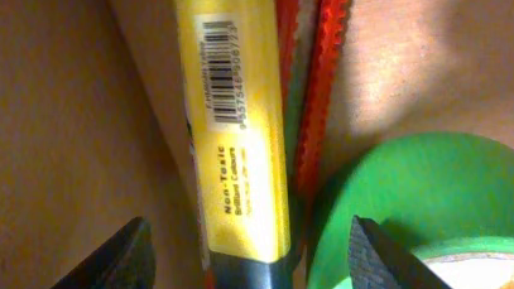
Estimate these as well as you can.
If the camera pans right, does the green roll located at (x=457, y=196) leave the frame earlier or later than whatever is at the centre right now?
later
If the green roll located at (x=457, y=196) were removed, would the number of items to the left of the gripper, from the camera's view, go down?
no
